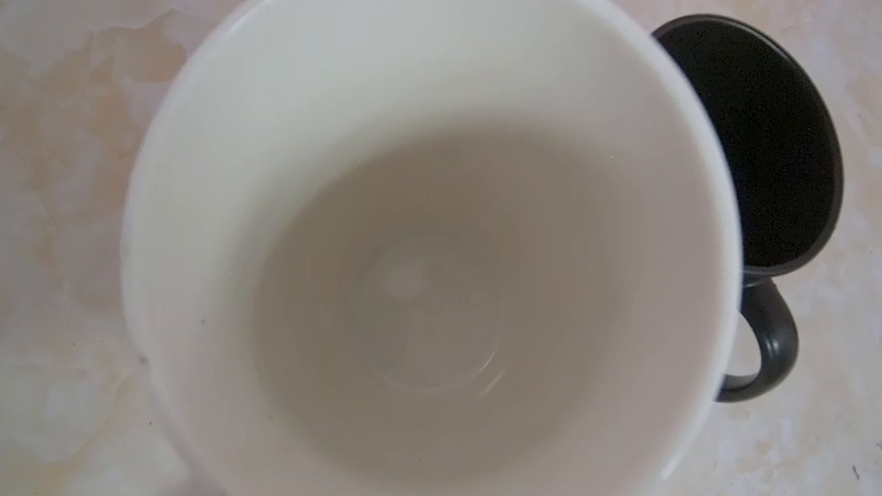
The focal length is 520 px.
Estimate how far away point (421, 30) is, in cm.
8.4
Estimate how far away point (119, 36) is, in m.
0.220
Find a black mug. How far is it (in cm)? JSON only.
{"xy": [776, 132], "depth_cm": 18.7}
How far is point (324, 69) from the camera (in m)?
0.085
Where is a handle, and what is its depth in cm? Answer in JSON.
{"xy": [766, 311], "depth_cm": 17.5}
